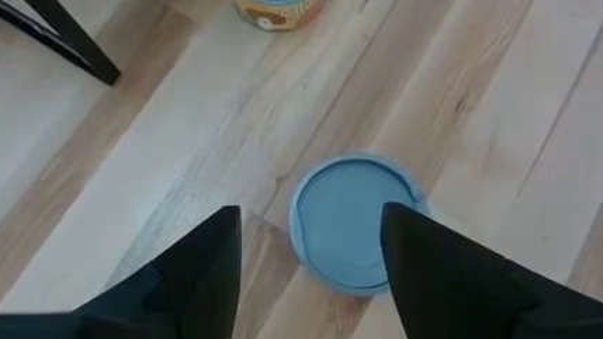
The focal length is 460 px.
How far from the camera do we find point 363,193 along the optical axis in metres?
0.220

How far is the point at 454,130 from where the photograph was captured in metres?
0.285

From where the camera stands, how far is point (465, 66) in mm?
294

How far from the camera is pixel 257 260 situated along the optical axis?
0.263 meters

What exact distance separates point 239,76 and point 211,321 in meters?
0.228

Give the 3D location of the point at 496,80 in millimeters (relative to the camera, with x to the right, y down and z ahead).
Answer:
(123, -56, 293)

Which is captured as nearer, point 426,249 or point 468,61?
point 426,249

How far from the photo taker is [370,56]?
29.3 centimetres

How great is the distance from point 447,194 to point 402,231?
194mm

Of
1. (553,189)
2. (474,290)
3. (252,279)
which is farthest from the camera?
(553,189)

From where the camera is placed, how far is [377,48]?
294mm

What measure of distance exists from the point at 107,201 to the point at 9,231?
0.197 ft

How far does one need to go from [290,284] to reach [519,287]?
203mm

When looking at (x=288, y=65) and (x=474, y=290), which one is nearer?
(x=474, y=290)

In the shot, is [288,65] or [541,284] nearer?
[541,284]

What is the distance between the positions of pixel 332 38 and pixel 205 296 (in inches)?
9.81

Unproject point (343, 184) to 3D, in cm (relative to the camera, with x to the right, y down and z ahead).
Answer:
(1.9, 0.7, 21.9)

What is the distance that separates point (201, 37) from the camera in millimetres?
290

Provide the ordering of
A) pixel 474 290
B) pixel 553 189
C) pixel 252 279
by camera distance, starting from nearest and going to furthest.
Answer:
pixel 474 290
pixel 252 279
pixel 553 189

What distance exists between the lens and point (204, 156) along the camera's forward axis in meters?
0.274

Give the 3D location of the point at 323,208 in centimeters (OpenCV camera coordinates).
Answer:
(1.0, 1.8, 21.7)

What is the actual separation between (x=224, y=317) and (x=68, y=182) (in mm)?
222

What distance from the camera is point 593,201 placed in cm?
28.0
